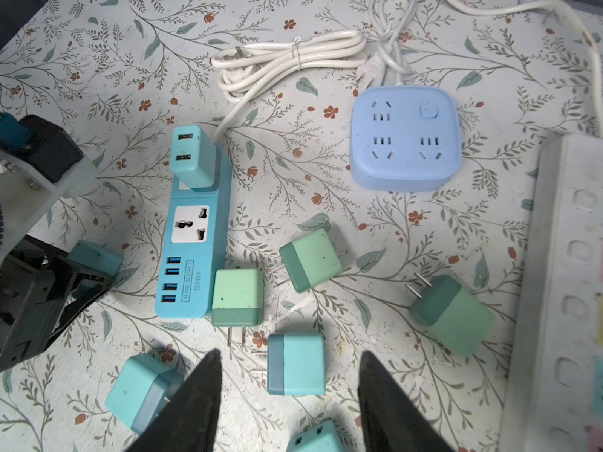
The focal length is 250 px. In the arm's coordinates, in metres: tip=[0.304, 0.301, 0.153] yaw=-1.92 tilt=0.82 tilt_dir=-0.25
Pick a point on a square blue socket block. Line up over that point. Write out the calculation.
Square blue socket block: pixel (297, 369)
Where the gripper would land: (304, 340)
Error right in the picture: about -0.005 m
Error up in the picture: about -0.020 m
Picture right, in the arm's axes = (cos(yaw), sin(yaw)) = (cos(-1.92), sin(-1.92)) = (-0.342, -0.940)
Picture up, in the arm's axes = (-sin(yaw), cos(yaw)) = (0.940, -0.342)
Move = error right * picture right + error up * picture up = -0.005 * (-0.342, -0.940) + (-0.020) * (0.940, -0.342) = (-0.017, 0.012) m
Goal = tip + move = (0.304, 0.301) + (-0.017, 0.012) = (0.287, 0.313) m
Distance to move = sqrt((-0.017)^2 + 0.012^2) = 0.021 m
Already lined up (within 0.02 m)? 0.021 >= 0.02, so no
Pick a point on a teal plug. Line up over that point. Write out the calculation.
Teal plug: pixel (447, 309)
Where the gripper would land: (304, 340)
Error right in the picture: about 0.113 m
Error up in the picture: about 0.020 m
Picture right, in the arm's axes = (cos(yaw), sin(yaw)) = (cos(-1.92), sin(-1.92)) = (-0.342, -0.940)
Picture up, in the arm's axes = (-sin(yaw), cos(yaw)) = (0.940, -0.342)
Move = error right * picture right + error up * picture up = 0.113 * (-0.342, -0.940) + 0.020 * (0.940, -0.342) = (-0.020, -0.113) m
Goal = tip + move = (0.304, 0.301) + (-0.020, -0.113) = (0.284, 0.188) m
Distance to move = sqrt((-0.020)^2 + (-0.113)^2) = 0.115 m
Already lined up (within 0.02 m)? 0.115 >= 0.02, so no
